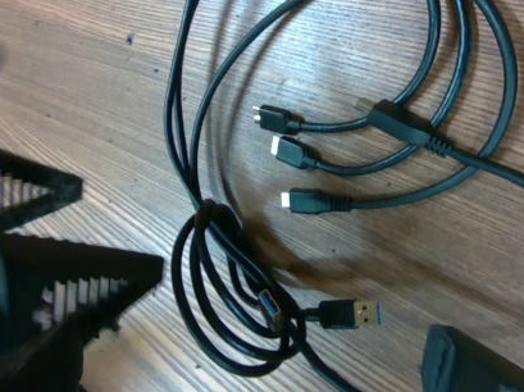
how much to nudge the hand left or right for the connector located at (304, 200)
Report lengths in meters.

That's 0.027 metres right.

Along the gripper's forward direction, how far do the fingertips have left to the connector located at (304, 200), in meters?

Roughly 0.155 metres ahead of the tips.

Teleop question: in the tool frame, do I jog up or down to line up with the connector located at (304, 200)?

Move the gripper down.

